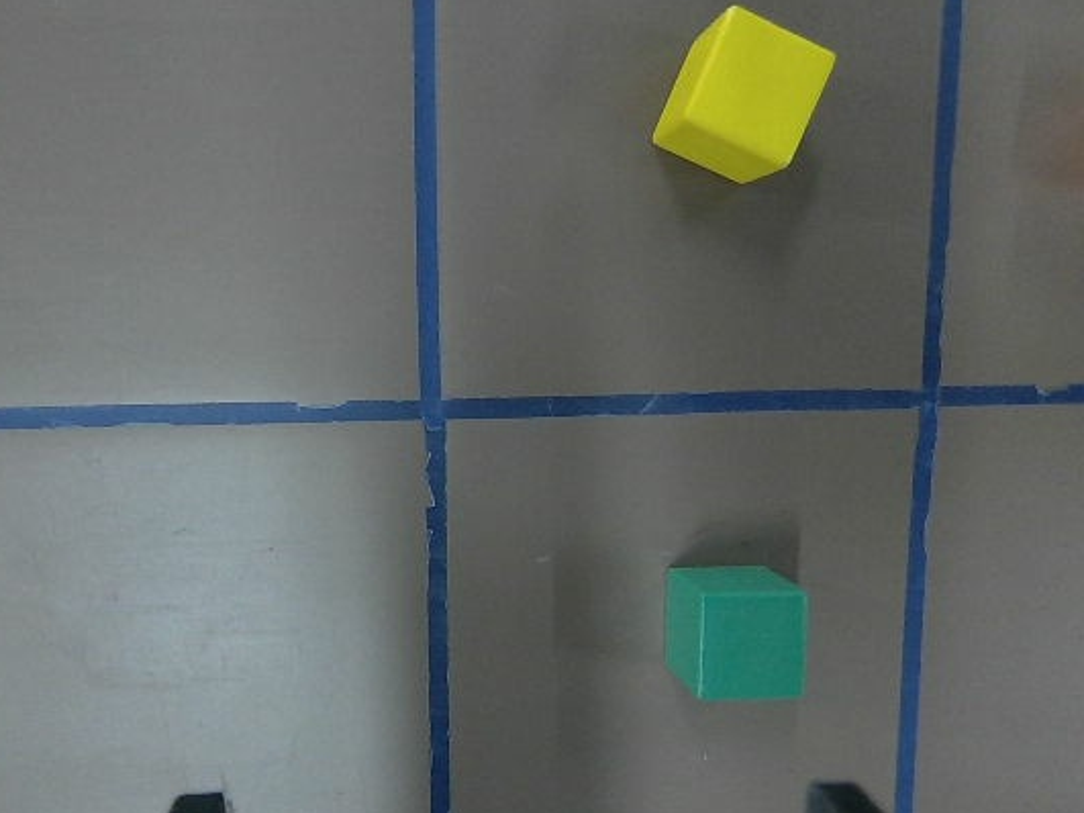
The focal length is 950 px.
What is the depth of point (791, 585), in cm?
42.5
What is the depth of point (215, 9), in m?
0.412
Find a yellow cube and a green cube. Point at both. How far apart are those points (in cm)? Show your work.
Yellow cube: at (750, 82), depth ≈ 38.5 cm
Green cube: at (737, 619), depth ≈ 41.7 cm
Difference in the image plane ≈ 22.4 cm
Depth difference = 41.7 - 38.5 = 3.2 cm
Straight-line distance = sqrt(difference in the image plane^2 + depth difference^2) = sqrt(22.4^2 + 3.2^2) = 22.6 cm
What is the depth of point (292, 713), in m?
0.460
